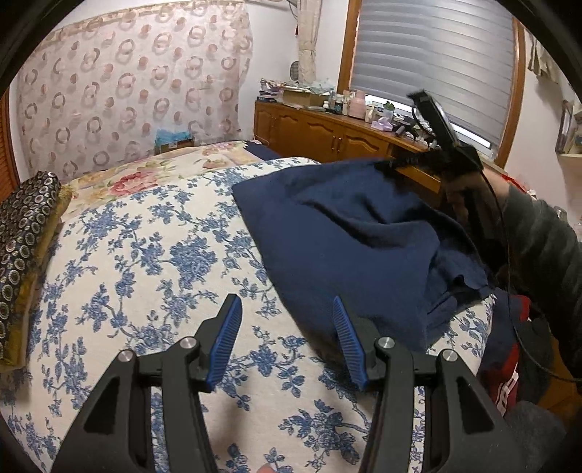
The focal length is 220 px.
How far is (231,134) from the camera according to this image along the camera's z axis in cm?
205.2

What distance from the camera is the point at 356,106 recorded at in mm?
1493

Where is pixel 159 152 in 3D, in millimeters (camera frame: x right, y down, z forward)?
(-1106, -767, 1571)

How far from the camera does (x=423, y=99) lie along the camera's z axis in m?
0.216

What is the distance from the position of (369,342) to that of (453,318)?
198 millimetres

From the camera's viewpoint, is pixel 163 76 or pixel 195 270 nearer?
pixel 195 270

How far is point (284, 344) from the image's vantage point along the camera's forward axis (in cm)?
16.3

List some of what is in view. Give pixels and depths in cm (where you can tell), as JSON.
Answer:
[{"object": "wooden cabinet", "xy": [320, 135], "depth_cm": 156.2}, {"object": "dark blue cloth", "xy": [349, 233], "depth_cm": 25.3}, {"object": "blue flower bedspread", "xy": [146, 255], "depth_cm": 21.2}, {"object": "window blind", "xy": [433, 55]}]

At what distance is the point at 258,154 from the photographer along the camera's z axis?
129.0 centimetres

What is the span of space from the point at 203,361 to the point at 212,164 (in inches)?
47.50

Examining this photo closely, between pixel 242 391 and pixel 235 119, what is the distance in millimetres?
2340

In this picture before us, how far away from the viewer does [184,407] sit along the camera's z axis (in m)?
0.045

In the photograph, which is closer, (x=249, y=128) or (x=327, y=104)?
(x=327, y=104)

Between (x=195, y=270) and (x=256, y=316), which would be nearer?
(x=256, y=316)

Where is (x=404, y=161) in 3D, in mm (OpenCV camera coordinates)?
(156, -109, 258)

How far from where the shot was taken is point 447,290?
0.625 feet

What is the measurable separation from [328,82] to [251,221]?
2.119 metres

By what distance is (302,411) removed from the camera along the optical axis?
12.1 centimetres
